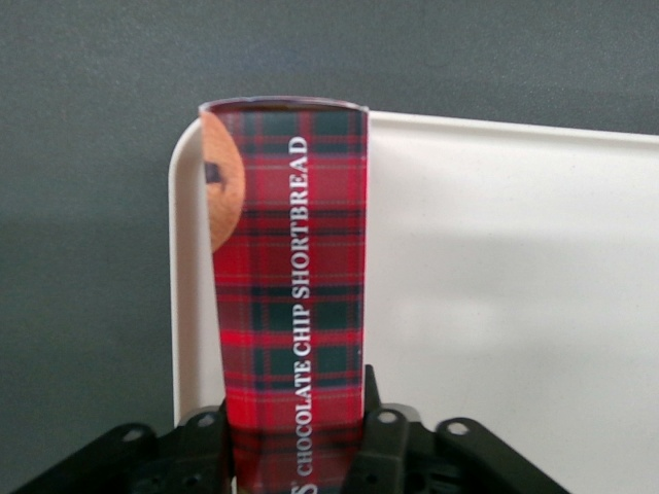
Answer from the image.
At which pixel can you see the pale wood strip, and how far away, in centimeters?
Not found.

Is it the case that the tray at (494, 309) lies farther from the camera than the surface at (340, 406)? Answer yes or no.
Yes.

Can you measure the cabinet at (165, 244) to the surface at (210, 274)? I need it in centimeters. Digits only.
Not in frame.

